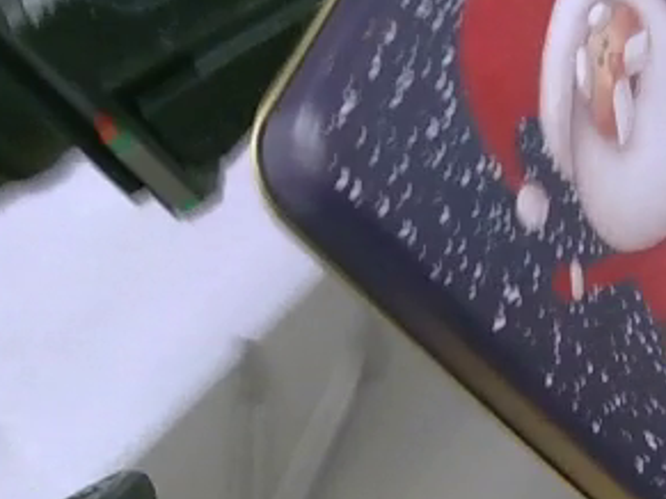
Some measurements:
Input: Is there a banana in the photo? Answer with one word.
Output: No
Input: What depth would a depth sensor at the camera report for the spot at (294, 76)? Reply in plain English.
Output: Around 0.159 m.
Input: Which is further off, the spot at (305, 209) or the spot at (232, 99)? Reply in plain English.
Output: The spot at (232, 99), it's more distant.
Input: I'd like the distance from the camera to the Santa-printed lid @ (625, 204). Reply in plain English.
Output: I'd estimate 0.202 m.
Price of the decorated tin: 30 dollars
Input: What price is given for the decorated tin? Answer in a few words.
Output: 30 dollars
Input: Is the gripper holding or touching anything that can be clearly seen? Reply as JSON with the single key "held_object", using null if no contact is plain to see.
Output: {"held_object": null}
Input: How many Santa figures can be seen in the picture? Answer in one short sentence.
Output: There is one Santa figure.
